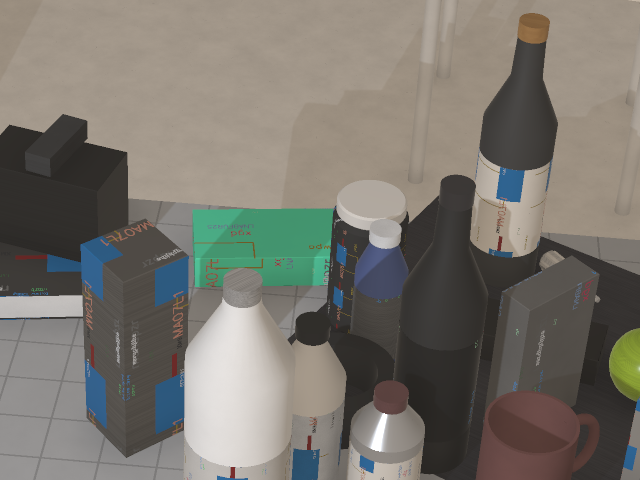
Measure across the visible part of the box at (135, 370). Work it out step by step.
Actual size ≈ 22.1 cm
Endpoints: (135, 223), (135, 453)
Size in the image = 453 - 223 = 230 px
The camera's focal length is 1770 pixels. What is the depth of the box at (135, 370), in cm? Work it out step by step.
Distance = focal length × actual size / size in the image = 1770 × 22.1 / 230 = 170.1 cm
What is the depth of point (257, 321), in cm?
136.7
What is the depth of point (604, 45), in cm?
369.2
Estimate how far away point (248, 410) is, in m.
1.38
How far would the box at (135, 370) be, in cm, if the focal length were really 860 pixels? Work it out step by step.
Distance = focal length × actual size / size in the image = 860 × 22.1 / 230 = 82.6 cm
